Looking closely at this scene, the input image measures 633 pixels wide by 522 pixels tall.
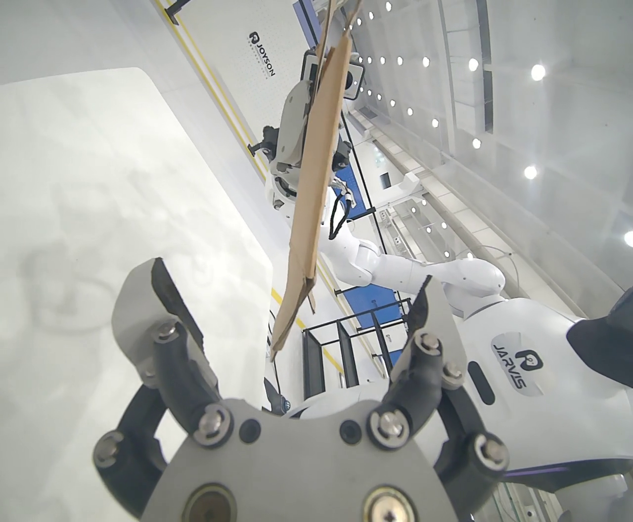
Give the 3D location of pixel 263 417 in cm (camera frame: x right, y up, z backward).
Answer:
(-1.0, -3.9, -6.0)

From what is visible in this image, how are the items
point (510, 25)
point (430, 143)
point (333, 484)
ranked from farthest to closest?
point (430, 143)
point (510, 25)
point (333, 484)

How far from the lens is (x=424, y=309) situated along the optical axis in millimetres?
100

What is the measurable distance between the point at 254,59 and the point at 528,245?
491.1cm

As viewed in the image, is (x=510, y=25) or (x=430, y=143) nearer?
(x=510, y=25)

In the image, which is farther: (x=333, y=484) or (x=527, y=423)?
(x=527, y=423)

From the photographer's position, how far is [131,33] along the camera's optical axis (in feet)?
4.695

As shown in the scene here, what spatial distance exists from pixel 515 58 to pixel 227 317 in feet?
15.601

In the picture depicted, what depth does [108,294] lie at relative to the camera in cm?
26.5

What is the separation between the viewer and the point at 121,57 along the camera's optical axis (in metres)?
1.278

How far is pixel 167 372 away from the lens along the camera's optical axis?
0.068 metres

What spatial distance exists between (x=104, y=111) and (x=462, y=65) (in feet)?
17.633

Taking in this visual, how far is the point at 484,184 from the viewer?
4.175 m

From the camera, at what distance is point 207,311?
42.2 centimetres

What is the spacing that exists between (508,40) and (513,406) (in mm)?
4710

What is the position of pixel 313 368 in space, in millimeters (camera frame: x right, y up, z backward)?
(101, -955, -2188)

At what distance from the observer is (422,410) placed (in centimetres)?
6.3
